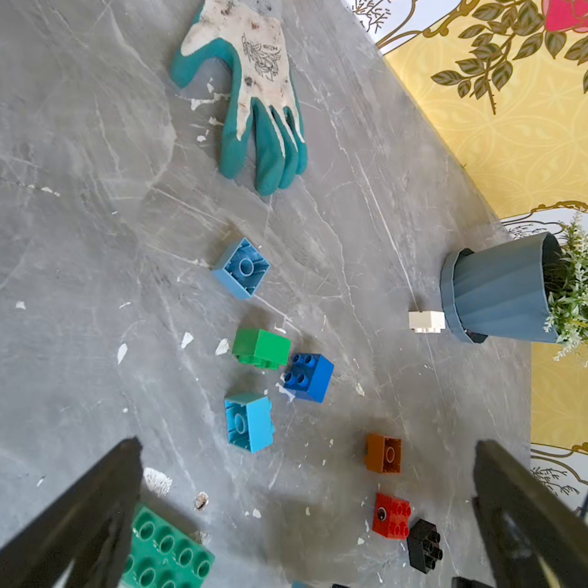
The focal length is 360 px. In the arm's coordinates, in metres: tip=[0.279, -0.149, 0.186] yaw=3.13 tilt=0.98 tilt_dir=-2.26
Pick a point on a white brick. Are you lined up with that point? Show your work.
White brick: pixel (427, 321)
Where the gripper would land, going straight down: (107, 396)
Gap right in the image: about 0.338 m
Gap up in the image: about 0.056 m
Image right, in the arm's axes = (cos(yaw), sin(yaw)) = (cos(3.13), sin(3.13)) = (-1.000, 0.012)
Image up, in the arm's axes = (-sin(yaw), cos(yaw)) = (-0.012, -1.000)
Move = gap right * image right + gap up * image up = 0.338 * (-1.000, 0.012) + 0.056 * (-0.012, -1.000) = (-0.339, -0.052) m
Target = tip + move = (0.279, -0.149) + (-0.339, -0.052) = (-0.060, -0.201) m
Length of the move = sqrt((-0.339)^2 + (-0.052)^2) = 0.343 m
Lined up (within 0.02 m)? 0.343 >= 0.02, so no
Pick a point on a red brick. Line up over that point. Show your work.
Red brick: pixel (391, 513)
Where the gripper would land, going straight down: (107, 396)
Gap right in the image: about 0.261 m
Gap up in the image: about -0.121 m
Image right, in the arm's axes = (cos(yaw), sin(yaw)) = (cos(3.13), sin(3.13)) = (-1.000, 0.012)
Image up, in the arm's axes = (-sin(yaw), cos(yaw)) = (-0.012, -1.000)
Move = gap right * image right + gap up * image up = 0.261 * (-1.000, 0.012) + (-0.121) * (-0.012, -1.000) = (-0.260, 0.124) m
Target = tip + move = (0.279, -0.149) + (-0.260, 0.124) = (0.019, -0.025) m
Length of the move = sqrt((-0.260)^2 + 0.124^2) = 0.288 m
Already lined up (within 0.02 m)? 0.288 >= 0.02, so no
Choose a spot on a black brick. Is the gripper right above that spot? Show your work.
Black brick: pixel (423, 544)
Where the gripper would land, going straight down: (107, 396)
Gap right in the image: about 0.317 m
Gap up in the image: about -0.162 m
Image right, in the arm's axes = (cos(yaw), sin(yaw)) = (cos(3.13), sin(3.13)) = (-1.000, 0.012)
Image up, in the arm's axes = (-sin(yaw), cos(yaw)) = (-0.012, -1.000)
Move = gap right * image right + gap up * image up = 0.317 * (-1.000, 0.012) + (-0.162) * (-0.012, -1.000) = (-0.315, 0.166) m
Target = tip + move = (0.279, -0.149) + (-0.315, 0.166) = (-0.036, 0.017) m
Length of the move = sqrt((-0.315)^2 + 0.166^2) = 0.356 m
Lined up (within 0.02 m)? 0.356 >= 0.02, so no
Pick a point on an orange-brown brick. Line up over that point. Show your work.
Orange-brown brick: pixel (384, 452)
Where the gripper would land, going straight down: (107, 396)
Gap right in the image: about 0.251 m
Gap up in the image: about -0.068 m
Image right, in the arm's axes = (cos(yaw), sin(yaw)) = (cos(3.13), sin(3.13)) = (-1.000, 0.012)
Image up, in the arm's axes = (-sin(yaw), cos(yaw)) = (-0.012, -1.000)
Move = gap right * image right + gap up * image up = 0.251 * (-1.000, 0.012) + (-0.068) * (-0.012, -1.000) = (-0.250, 0.071) m
Target = tip + move = (0.279, -0.149) + (-0.250, 0.071) = (0.029, -0.078) m
Length of the move = sqrt((-0.250)^2 + 0.071^2) = 0.260 m
Already lined up (within 0.02 m)? 0.260 >= 0.02, so no
